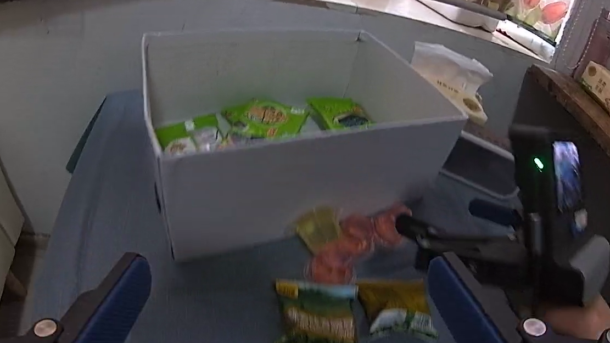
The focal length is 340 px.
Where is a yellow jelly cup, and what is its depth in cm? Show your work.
Location: (316, 225)
Opposite edges: (301, 239), (336, 214)
Span in pixels = √((336 - 301)² + (239 - 214)²) = 43 px
True span ≈ 3.8 cm
Distance from the camera = focal length × true span / span in pixels = 340 × 3.8 / 43 = 30.0 cm
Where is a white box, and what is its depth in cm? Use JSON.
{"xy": [298, 184], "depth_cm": 26.0}
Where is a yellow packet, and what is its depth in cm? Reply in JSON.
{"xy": [398, 310], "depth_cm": 23.3}
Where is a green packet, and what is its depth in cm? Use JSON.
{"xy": [316, 321], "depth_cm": 22.5}
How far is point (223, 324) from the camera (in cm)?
23.3
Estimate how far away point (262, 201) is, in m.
0.256
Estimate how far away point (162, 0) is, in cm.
45.3
